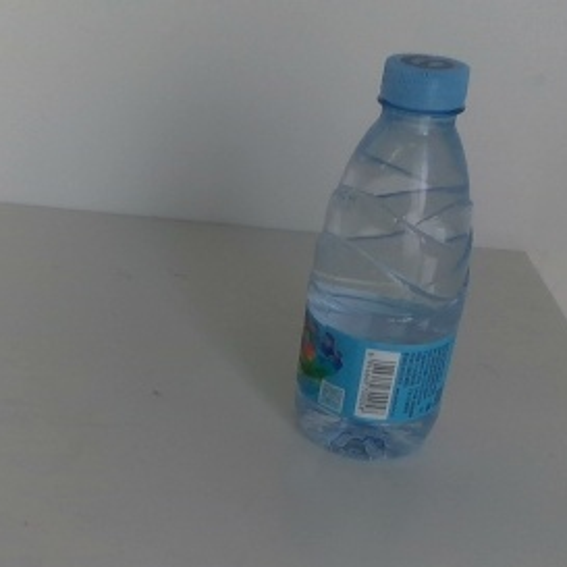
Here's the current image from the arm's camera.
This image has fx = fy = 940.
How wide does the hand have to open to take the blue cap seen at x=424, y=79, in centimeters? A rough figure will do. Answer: Around 2cm, I'd say.
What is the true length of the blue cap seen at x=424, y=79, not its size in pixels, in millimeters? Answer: Roughly 31mm.
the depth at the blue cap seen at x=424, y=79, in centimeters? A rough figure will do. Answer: Looks like 34cm.
